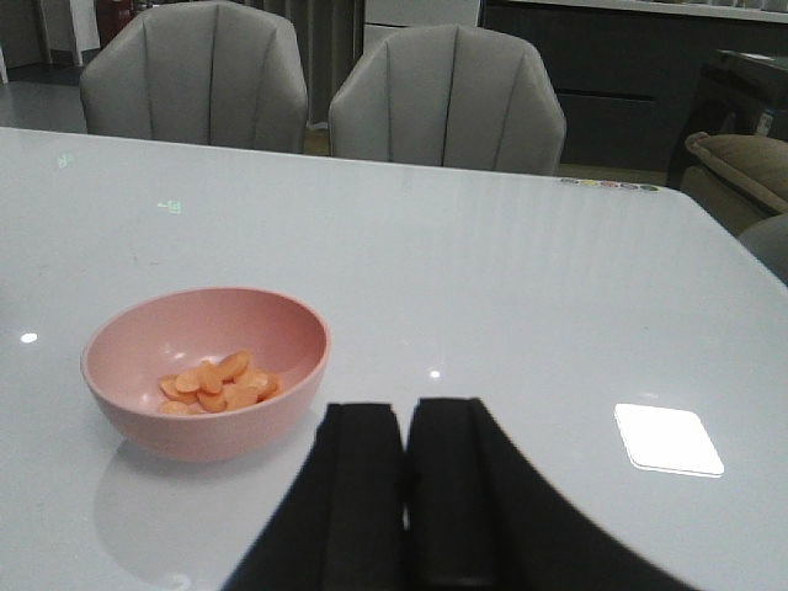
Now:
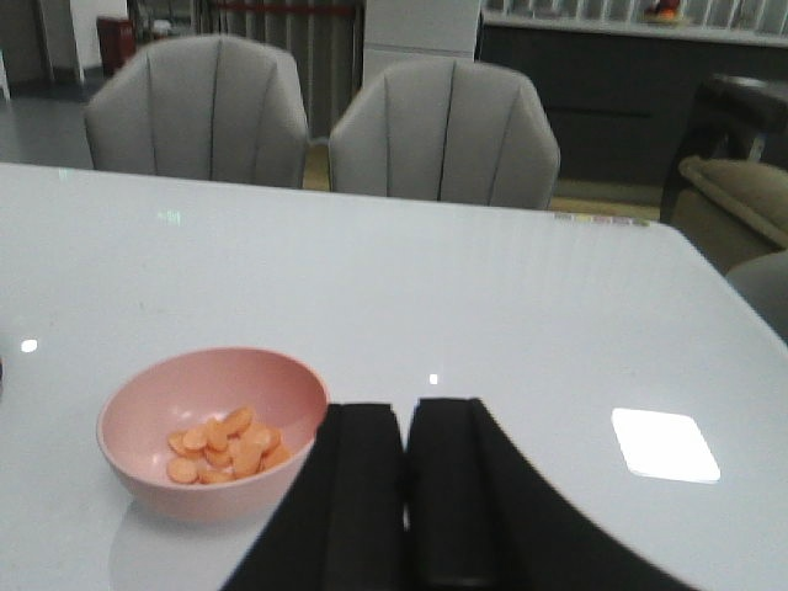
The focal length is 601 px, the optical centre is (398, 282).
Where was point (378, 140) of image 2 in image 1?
[380, 109]
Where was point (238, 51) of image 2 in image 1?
[236, 16]
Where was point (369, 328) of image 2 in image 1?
[372, 281]
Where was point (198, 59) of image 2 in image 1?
[196, 25]
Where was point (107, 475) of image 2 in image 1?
[94, 417]
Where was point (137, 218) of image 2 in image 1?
[131, 176]
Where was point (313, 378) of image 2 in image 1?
[314, 319]
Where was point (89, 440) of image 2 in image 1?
[76, 383]
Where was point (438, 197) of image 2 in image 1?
[441, 165]
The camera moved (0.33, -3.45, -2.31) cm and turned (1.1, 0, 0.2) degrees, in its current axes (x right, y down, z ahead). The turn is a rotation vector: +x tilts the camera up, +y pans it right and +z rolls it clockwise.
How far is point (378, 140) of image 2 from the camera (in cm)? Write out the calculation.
In image 1: (380, 109)
Lens distortion: small
With the camera's turn undone = (380, 109) rotated by (-1.1, 0, -0.2) degrees = (380, 121)
Disparity in y = 121 - 140 = -19 px
Pixels from centre = 121 - 282 = -161 px
Depth = (focal length * move down - pixels from centre * move ahead) / disparity = (601 * (-3.45) - (-161) * (-2.31)) / (-19) = (-2073.45 - 371.91) / (-19) = -2445.36 / (-19) = 128.7 cm
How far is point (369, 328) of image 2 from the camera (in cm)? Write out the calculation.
In image 1: (372, 281)
Lens distortion: small
With the camera's turn undone = (372, 281) rotated by (-1.1, 0, -0.2) degrees = (372, 293)
Disparity in y = 293 - 328 = -35 px
Pixels from centre = 293 - 282 = 11 px
Depth = (focal length * move down - pixels from centre * move ahead) / disparity = (601 * (-3.45) - 11 * (-2.31)) / (-35) = (-2073.45 - (-25.41)) / (-35) = -2048.04 / (-35) = 58.5 cm
